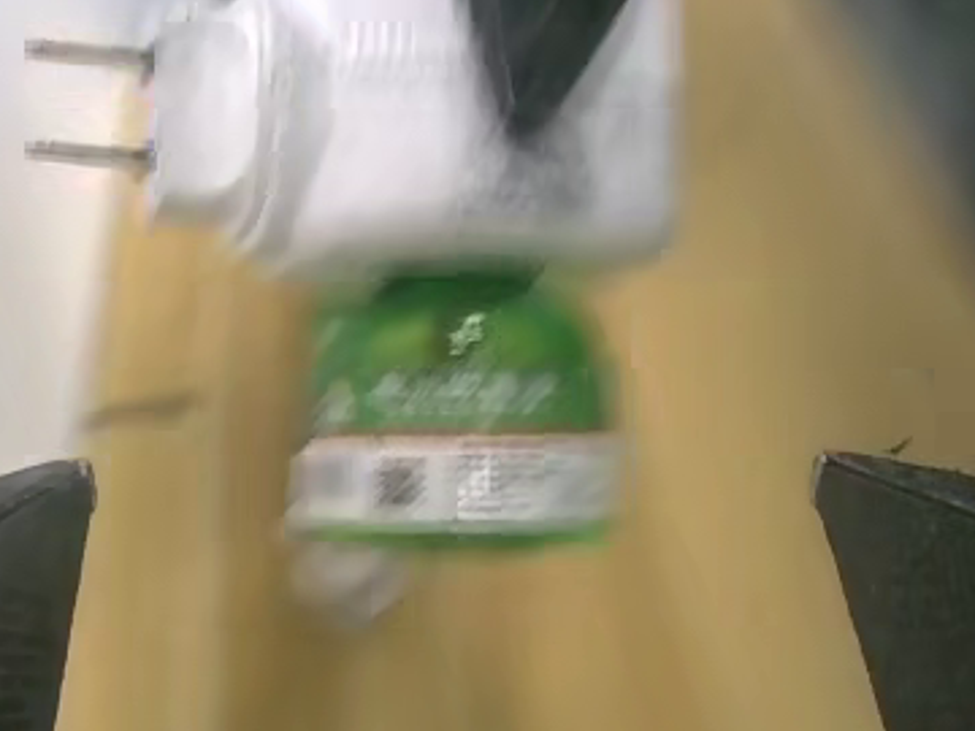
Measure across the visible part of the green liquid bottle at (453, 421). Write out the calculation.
Actual size ≈ 3.5 cm
Endpoints: (453, 274), (453, 548)
Size in pixels = 548 - 274 = 274 px
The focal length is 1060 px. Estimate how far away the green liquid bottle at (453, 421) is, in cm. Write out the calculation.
Distance from the camera = focal length · actual size / size in pixels = 1060 · 3.5 / 274 = 13.5 cm
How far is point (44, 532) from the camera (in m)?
0.087
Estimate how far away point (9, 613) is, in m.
0.078
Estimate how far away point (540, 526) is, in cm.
12.2
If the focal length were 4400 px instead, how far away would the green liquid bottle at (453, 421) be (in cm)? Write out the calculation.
Distance from the camera = focal length · actual size / size in pixels = 4400 · 3.5 / 274 = 56.2 cm
